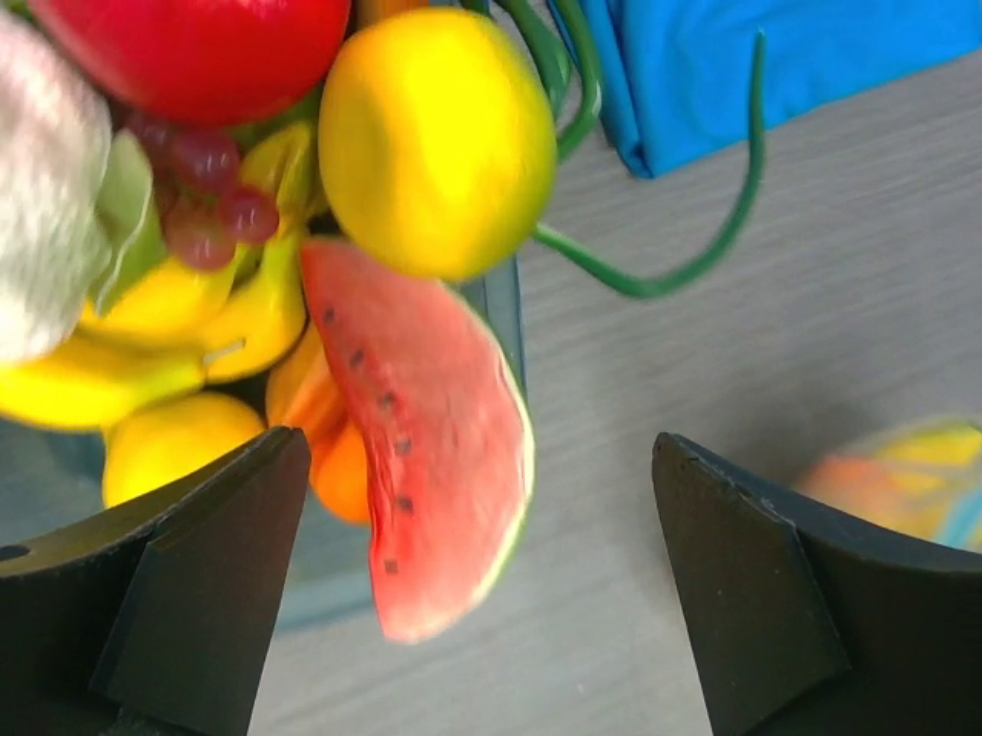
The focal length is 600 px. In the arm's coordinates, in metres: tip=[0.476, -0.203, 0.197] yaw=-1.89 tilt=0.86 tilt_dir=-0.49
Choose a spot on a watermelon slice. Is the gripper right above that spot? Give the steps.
Watermelon slice: pixel (421, 371)
Where the gripper would land: (447, 418)
Gap right in the picture ≈ -0.008 m
Gap up in the picture ≈ 0.016 m
Picture right, in the arm's axes = (cos(yaw), sin(yaw)) = (cos(-1.89), sin(-1.89)) = (-0.314, -0.949)
Picture up, in the arm's axes = (-sin(yaw), cos(yaw)) = (0.949, -0.314)
Move = gap right × picture right + gap up × picture up = -0.008 × (-0.314, -0.949) + 0.016 × (0.949, -0.314) = (0.018, 0.003) m
Target = tip + move = (0.476, -0.203) + (0.018, 0.003) = (0.494, -0.200) m
Length of the move = √(0.018² + 0.003²) = 0.018 m
Lined up (within 0.02 m)? 0.018 < 0.02, so yes
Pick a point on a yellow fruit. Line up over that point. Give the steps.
Yellow fruit: pixel (438, 138)
Where the gripper would land: (447, 418)
Gap right in the picture ≈ -0.009 m
Gap up in the picture ≈ 0.075 m
Picture right, in the arm's axes = (cos(yaw), sin(yaw)) = (cos(-1.89), sin(-1.89)) = (-0.314, -0.949)
Picture up, in the arm's axes = (-sin(yaw), cos(yaw)) = (0.949, -0.314)
Move = gap right × picture right + gap up × picture up = -0.009 × (-0.314, -0.949) + 0.075 × (0.949, -0.314) = (0.074, -0.015) m
Target = tip + move = (0.476, -0.203) + (0.074, -0.015) = (0.550, -0.218) m
Length of the move = √(0.074² + (-0.015)²) = 0.076 m
Lined up before moving (within 0.02 m)? 0.076 ≥ 0.02, so no
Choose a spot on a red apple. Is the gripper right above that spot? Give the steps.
Red apple: pixel (195, 62)
Where the gripper would land: (447, 418)
Gap right in the picture ≈ -0.066 m
Gap up in the picture ≈ 0.092 m
Picture right, in the arm's axes = (cos(yaw), sin(yaw)) = (cos(-1.89), sin(-1.89)) = (-0.314, -0.949)
Picture up, in the arm's axes = (-sin(yaw), cos(yaw)) = (0.949, -0.314)
Move = gap right × picture right + gap up × picture up = -0.066 × (-0.314, -0.949) + 0.092 × (0.949, -0.314) = (0.108, 0.034) m
Target = tip + move = (0.476, -0.203) + (0.108, 0.034) = (0.584, -0.169) m
Length of the move = √(0.108² + 0.034²) = 0.113 m
Lined up (within 0.02 m)? 0.113 ≥ 0.02, so no
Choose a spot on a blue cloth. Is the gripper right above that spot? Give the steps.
Blue cloth: pixel (672, 54)
Where the gripper would land: (447, 418)
Gap right in the picture ≈ 0.129 m
Gap up in the picture ≈ 0.175 m
Picture right, in the arm's axes = (cos(yaw), sin(yaw)) = (cos(-1.89), sin(-1.89)) = (-0.314, -0.949)
Picture up, in the arm's axes = (-sin(yaw), cos(yaw)) = (0.949, -0.314)
Move = gap right × picture right + gap up × picture up = 0.129 × (-0.314, -0.949) + 0.175 × (0.949, -0.314) = (0.126, -0.177) m
Target = tip + move = (0.476, -0.203) + (0.126, -0.177) = (0.602, -0.380) m
Length of the move = √(0.126² + (-0.177)²) = 0.217 m
Lined up (within 0.02 m)? 0.217 ≥ 0.02, so no
